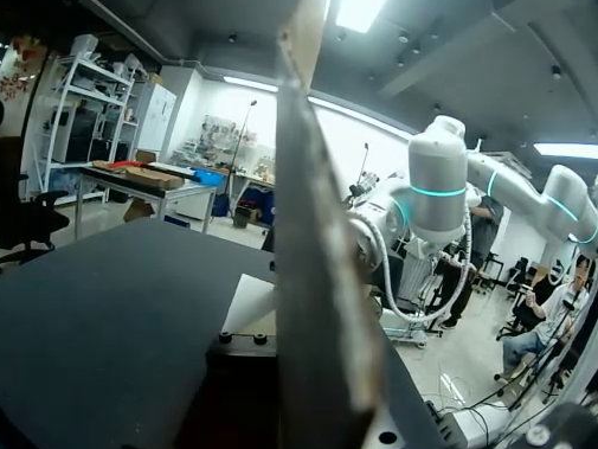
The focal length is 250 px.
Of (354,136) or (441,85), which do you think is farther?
(354,136)

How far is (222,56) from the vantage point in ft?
11.56

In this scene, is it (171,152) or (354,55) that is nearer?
(354,55)

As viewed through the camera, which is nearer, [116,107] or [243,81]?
[116,107]

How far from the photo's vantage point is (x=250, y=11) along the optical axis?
250.1 centimetres

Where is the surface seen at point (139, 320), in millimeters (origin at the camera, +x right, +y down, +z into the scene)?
(-226, 138, 284)

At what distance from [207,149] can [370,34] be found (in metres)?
3.38

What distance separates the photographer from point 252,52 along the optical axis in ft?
11.73

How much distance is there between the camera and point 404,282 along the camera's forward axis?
6.204 feet

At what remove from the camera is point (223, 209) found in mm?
4010

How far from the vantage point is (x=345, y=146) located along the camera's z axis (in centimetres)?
450.6

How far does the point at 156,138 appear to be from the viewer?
130.78 inches

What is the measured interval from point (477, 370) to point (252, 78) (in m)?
5.06

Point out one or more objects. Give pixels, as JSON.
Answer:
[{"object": "panel", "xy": [317, 288]}]

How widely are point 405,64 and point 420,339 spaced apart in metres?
3.37

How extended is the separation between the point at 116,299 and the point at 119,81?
3153 mm

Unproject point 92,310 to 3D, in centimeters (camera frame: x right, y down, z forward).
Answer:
(-29.3, 12.5, 25.0)

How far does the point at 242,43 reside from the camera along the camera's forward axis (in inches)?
137.48
